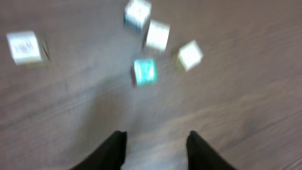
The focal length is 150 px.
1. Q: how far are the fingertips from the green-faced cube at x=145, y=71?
134 mm
